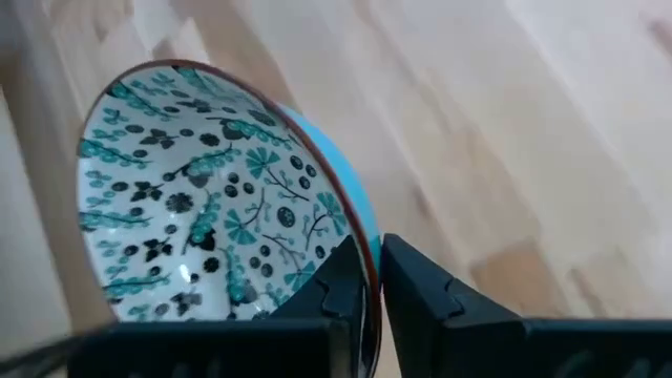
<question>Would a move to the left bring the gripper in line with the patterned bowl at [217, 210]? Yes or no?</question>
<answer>Yes.</answer>
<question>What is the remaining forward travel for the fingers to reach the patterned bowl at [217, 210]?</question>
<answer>About 1.6 in.</answer>
